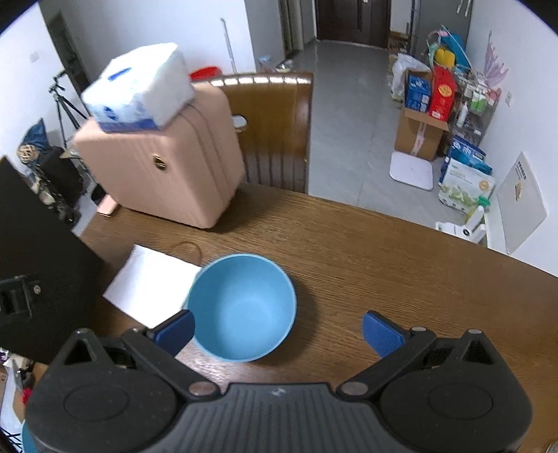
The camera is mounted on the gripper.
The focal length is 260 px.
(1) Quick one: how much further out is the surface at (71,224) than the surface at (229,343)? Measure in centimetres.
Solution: 122.3
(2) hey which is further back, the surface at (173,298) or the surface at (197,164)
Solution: surface at (173,298)
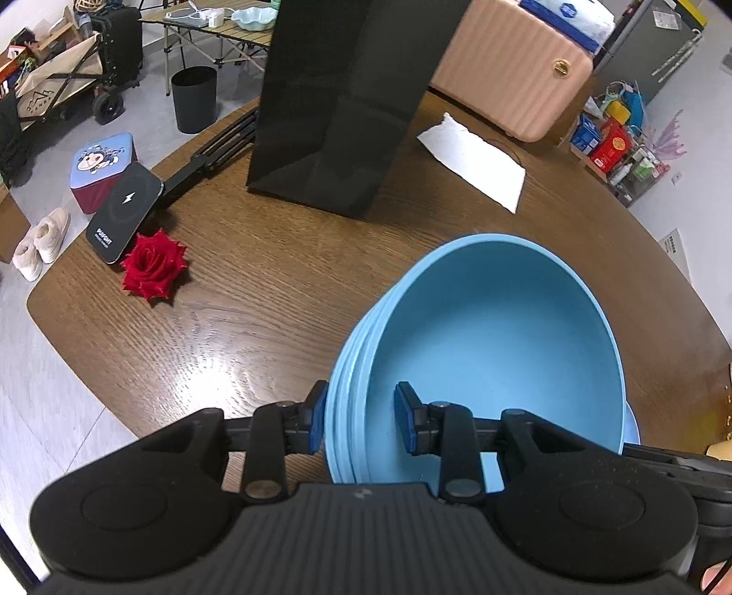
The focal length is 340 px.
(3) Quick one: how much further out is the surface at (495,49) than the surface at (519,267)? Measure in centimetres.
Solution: 26.0
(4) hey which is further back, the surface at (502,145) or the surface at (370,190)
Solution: surface at (502,145)
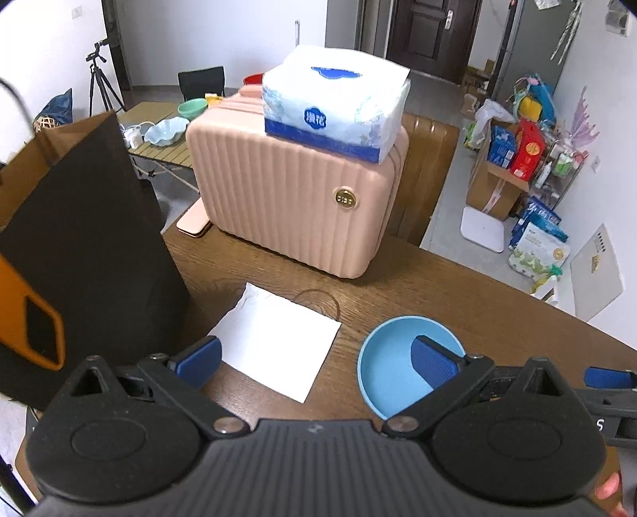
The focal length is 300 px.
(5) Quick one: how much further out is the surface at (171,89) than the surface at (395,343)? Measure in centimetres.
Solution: 248.8
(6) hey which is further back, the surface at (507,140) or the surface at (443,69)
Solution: surface at (443,69)
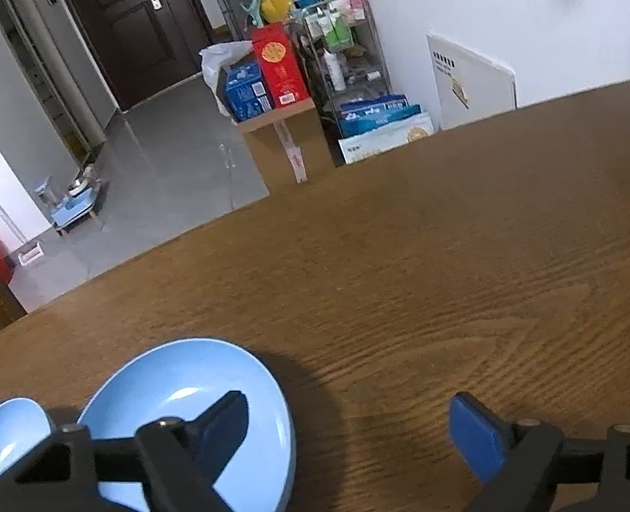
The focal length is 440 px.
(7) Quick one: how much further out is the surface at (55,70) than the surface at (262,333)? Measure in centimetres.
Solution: 284.6
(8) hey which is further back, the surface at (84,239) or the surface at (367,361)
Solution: surface at (84,239)
